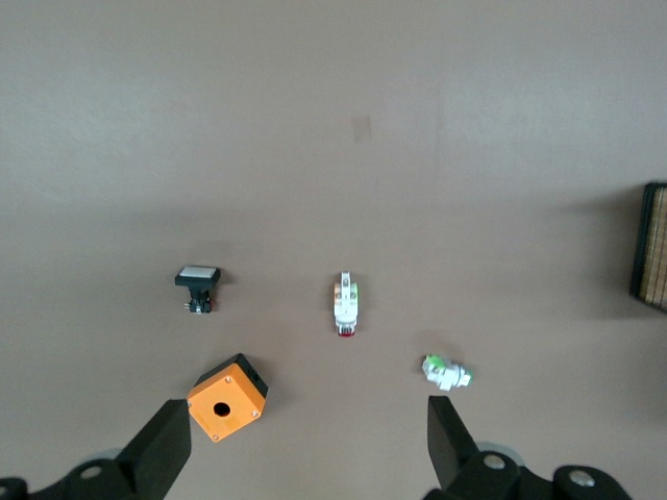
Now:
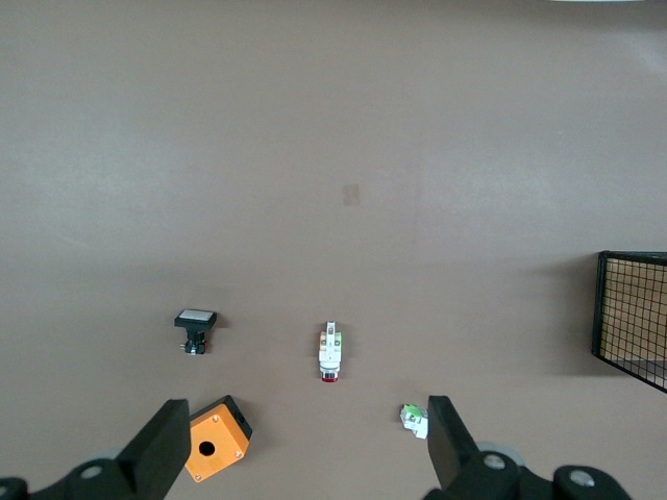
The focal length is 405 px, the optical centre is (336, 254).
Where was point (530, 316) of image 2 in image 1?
[564, 257]
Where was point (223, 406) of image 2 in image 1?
[235, 366]
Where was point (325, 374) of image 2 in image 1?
[341, 329]
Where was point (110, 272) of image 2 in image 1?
[100, 229]
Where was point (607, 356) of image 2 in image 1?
[648, 297]
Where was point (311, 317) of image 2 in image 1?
[323, 267]
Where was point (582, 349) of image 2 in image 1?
[619, 290]
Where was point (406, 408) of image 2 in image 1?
[429, 360]
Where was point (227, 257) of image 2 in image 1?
[227, 207]
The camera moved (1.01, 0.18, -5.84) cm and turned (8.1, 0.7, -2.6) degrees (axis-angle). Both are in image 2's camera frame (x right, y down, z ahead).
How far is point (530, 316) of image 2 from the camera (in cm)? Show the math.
Match in image 1: (564, 257)
Lens distortion: small
Without the rotation = (564, 257) rotated by (-8.1, -0.7, 2.6) degrees = (559, 325)
Disparity in x = 559 - 530 = 29 px
Pixels from centre = 559 - 336 = 223 px
Depth = (focal length * move right - pixels from centre * move ahead) / disparity = (405 * 1.01 - 223 * (-5.84)) / 29 = (409.05 - (-1302.32)) / 29 = 1711.37 / 29 = 59.0 cm
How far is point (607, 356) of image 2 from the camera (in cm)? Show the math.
Match in image 1: (648, 297)
Lens distortion: small
Without the rotation = (648, 297) rotated by (-8.1, -0.7, 2.6) degrees = (645, 370)
Disparity in x = 645 - 607 = 38 px
Pixels from centre = 645 - 336 = 309 px
Depth = (focal length * move right - pixels from centre * move ahead) / disparity = (405 * 1.01 - 309 * (-5.84)) / 38 = (409.05 - (-1804.56)) / 38 = 2213.61 / 38 = 58.3 cm
